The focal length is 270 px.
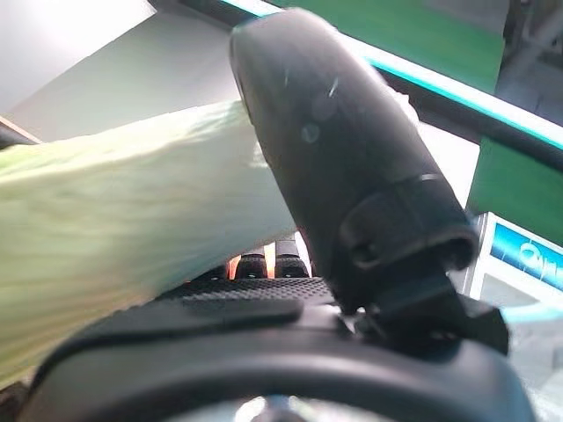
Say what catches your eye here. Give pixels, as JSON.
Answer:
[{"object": "pale stalk", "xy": [113, 229]}]

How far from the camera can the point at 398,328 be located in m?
0.054
